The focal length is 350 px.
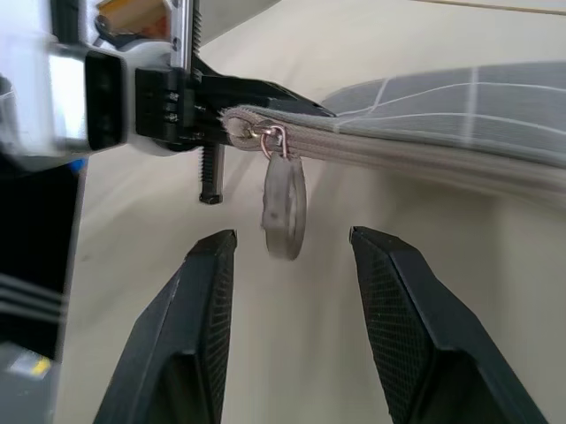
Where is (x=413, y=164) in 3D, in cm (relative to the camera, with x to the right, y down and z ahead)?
(4.0, -1.4, 10.5)

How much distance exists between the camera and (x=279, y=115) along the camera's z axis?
12.0cm

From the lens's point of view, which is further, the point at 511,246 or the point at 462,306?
the point at 511,246

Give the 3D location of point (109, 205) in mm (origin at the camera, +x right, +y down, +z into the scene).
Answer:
(-156, -6, 321)

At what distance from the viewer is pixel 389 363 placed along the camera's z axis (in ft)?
0.233

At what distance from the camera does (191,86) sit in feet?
0.525

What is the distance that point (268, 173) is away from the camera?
0.384 feet

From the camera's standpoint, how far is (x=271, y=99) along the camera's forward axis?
0.148 meters

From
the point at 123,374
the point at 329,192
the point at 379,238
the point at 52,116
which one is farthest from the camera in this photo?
the point at 329,192

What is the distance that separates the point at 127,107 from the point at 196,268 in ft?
0.338

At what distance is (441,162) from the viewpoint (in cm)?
10.1

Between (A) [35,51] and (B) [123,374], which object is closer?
(B) [123,374]

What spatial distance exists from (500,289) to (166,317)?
0.116 meters

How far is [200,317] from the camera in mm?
62

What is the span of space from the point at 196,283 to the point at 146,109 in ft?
0.363

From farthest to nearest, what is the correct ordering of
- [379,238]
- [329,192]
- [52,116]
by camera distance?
[329,192], [52,116], [379,238]

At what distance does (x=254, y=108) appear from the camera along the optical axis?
4.85 inches

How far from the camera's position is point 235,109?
0.402 feet

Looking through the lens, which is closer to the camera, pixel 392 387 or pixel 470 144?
pixel 392 387

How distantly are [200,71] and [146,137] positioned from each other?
0.042 m

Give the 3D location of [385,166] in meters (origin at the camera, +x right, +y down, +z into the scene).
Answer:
(0.033, -0.014, 0.110)

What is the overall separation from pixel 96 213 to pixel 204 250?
0.934 ft
